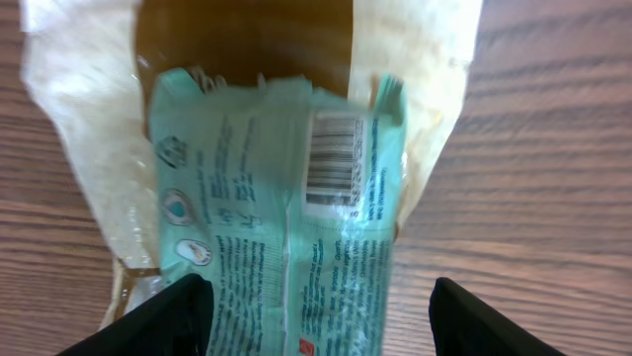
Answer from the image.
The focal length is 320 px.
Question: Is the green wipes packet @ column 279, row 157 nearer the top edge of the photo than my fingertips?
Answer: yes

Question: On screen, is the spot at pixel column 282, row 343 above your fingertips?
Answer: no

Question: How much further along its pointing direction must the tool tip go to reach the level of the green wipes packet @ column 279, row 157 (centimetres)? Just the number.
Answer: 1.6

